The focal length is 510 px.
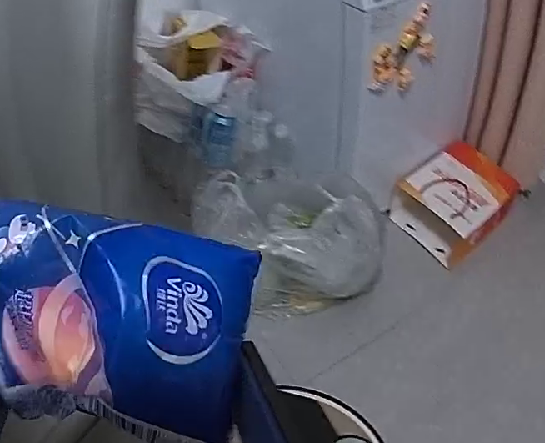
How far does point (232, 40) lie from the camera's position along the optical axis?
1075 mm

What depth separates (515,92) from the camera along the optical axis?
1.085m

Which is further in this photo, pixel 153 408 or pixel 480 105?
pixel 480 105

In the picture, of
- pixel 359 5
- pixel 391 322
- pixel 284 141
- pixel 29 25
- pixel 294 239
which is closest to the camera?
pixel 29 25

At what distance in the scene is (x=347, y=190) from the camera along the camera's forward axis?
0.907 metres

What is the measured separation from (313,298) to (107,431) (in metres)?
0.472

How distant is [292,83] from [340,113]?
0.137 metres

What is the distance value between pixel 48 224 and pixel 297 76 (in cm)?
96.8

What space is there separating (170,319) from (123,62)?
26.4 cm

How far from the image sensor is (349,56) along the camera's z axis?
0.869 metres

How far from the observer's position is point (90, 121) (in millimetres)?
333

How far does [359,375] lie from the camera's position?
0.951 m

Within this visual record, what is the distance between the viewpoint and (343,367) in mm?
961

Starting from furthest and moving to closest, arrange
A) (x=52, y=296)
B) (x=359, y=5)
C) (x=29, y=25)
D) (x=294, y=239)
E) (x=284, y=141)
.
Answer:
(x=284, y=141), (x=294, y=239), (x=359, y=5), (x=29, y=25), (x=52, y=296)

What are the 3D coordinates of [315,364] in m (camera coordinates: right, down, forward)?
(0.092, 0.271, 0.964)

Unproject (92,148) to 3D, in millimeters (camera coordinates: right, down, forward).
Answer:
(-127, -52, 346)

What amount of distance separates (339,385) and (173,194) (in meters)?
0.608

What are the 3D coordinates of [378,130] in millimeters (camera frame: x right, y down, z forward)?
(217, -175, 995)

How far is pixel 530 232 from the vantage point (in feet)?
3.928

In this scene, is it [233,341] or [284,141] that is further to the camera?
[284,141]

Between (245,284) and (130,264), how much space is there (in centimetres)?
2.6

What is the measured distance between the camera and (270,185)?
1.016 m
